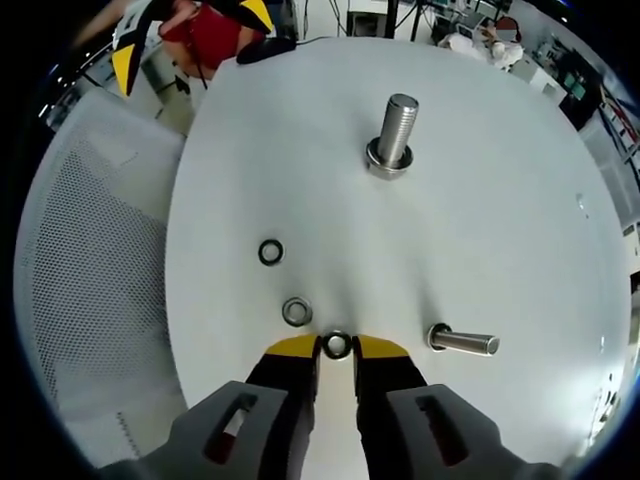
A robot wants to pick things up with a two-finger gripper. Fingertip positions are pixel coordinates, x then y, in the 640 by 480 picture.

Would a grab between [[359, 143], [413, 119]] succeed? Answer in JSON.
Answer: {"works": true}

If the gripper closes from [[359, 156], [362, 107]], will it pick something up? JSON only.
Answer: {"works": false, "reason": "slips"}

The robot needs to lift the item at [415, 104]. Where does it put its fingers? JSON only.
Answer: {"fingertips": [[357, 139], [425, 128]]}

